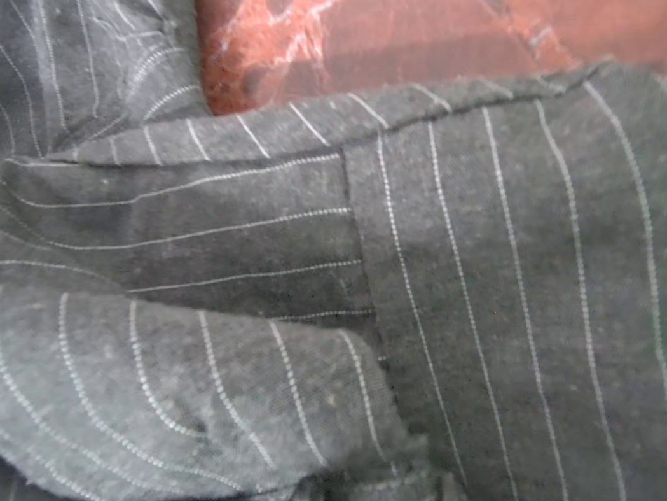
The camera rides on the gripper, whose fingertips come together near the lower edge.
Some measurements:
How much more must the gripper move forward for its fingers to be level with the pinstriped cloth seen at column 505, row 296? 1.3 cm
How far up or down in the gripper frame must the TCP shift to be aligned with the pinstriped cloth seen at column 505, row 296? 4.0 cm up
Should the end effector go left or right so it's aligned with the pinstriped cloth seen at column 505, row 296? Right
